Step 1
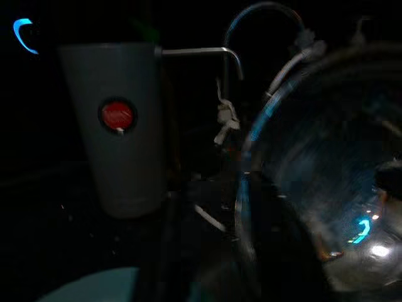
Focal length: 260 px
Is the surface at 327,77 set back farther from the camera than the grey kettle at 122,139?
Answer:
no
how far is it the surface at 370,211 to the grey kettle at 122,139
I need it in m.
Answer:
roughly 0.282 m
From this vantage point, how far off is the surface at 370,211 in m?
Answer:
roughly 0.167 m
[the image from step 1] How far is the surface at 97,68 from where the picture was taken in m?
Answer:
roughly 0.302 m
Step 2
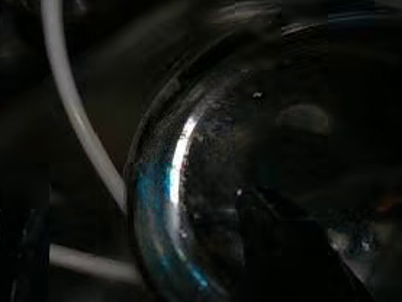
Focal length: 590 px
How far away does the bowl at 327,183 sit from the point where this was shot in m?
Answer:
roughly 0.141 m
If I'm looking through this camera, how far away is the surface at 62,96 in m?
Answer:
roughly 0.356 m
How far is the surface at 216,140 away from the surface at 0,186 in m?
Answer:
roughly 0.353 m
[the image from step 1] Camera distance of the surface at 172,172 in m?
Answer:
roughly 0.491 m
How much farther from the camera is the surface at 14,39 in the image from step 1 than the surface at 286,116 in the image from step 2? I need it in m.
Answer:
0.238 m
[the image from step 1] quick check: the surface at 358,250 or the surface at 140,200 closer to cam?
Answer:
the surface at 358,250
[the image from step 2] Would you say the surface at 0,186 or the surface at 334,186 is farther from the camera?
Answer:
the surface at 0,186
